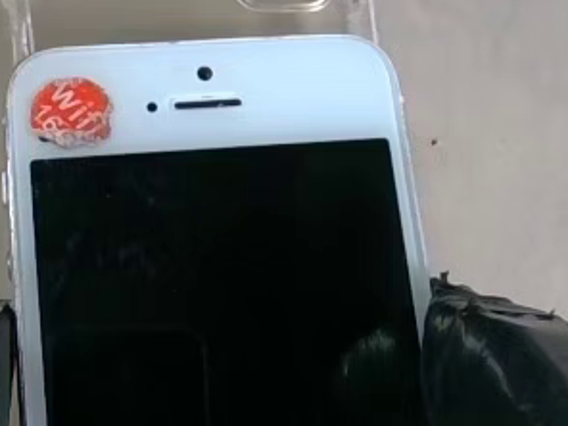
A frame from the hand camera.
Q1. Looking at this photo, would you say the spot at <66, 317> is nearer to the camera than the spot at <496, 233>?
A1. yes

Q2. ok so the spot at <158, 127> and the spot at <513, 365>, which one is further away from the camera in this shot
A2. the spot at <158, 127>

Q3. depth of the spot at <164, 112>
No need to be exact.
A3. 0.11 m

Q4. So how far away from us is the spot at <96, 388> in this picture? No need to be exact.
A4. 0.09 m

